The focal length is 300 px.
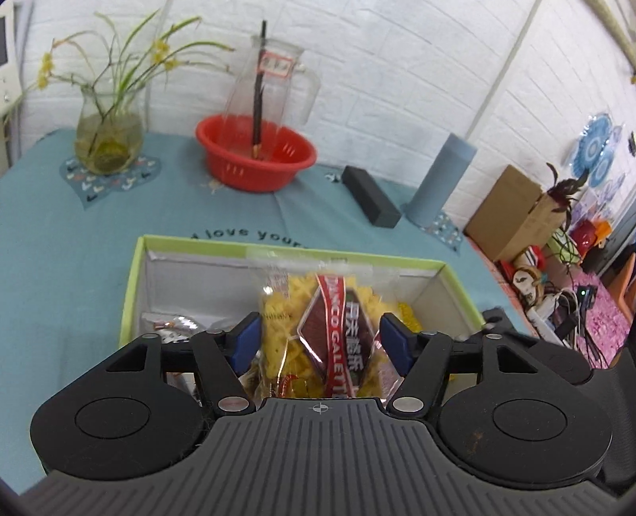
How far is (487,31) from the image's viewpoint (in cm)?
42.9

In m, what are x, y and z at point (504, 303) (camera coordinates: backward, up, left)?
(-0.458, -0.097, -0.323)

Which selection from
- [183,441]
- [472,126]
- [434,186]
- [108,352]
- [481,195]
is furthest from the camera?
[481,195]

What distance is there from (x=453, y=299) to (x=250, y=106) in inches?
14.80

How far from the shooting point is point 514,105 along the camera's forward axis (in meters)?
0.57

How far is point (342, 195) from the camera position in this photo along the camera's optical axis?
1.703 ft

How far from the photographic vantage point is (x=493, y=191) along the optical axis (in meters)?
0.76

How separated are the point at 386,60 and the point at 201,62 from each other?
12.85 inches

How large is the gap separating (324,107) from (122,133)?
13.91 inches

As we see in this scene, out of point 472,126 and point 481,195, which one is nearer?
point 472,126

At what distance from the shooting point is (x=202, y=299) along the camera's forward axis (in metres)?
0.22

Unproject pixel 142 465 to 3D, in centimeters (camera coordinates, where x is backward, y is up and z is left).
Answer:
(-3.7, -4.1, 3.5)

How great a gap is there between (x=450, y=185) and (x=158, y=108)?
0.54 m

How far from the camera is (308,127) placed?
1.730 ft

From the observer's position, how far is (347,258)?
0.802ft

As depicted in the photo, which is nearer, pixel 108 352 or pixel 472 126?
pixel 108 352

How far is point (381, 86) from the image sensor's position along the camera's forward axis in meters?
0.50

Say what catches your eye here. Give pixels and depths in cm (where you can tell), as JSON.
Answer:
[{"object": "blue-grey cylinder", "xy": [441, 179], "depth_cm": 49.3}, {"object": "black bar", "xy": [370, 195], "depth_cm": 49.6}, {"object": "glass jug", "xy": [274, 91]}, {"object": "open green box", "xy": [131, 278], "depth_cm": 14.7}, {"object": "red basket", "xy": [254, 159]}]
